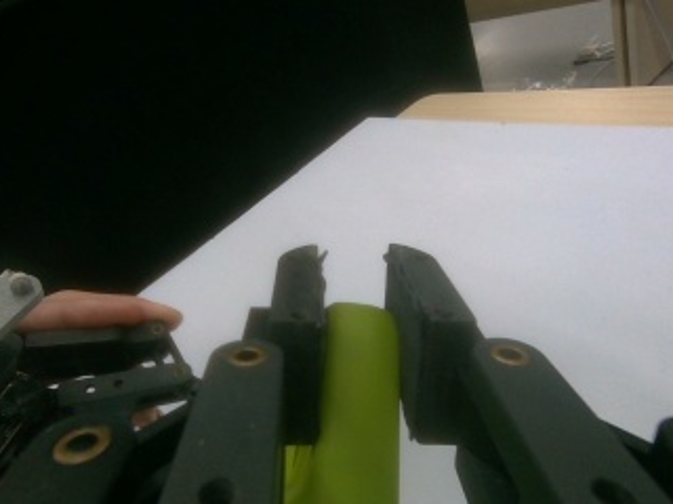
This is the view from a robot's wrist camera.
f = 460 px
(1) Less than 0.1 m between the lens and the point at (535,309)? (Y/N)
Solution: N.
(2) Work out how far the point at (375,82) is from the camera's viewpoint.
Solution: 1248 mm.
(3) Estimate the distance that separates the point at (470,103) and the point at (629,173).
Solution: 257 mm.
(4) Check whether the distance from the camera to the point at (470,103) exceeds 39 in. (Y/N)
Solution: N.
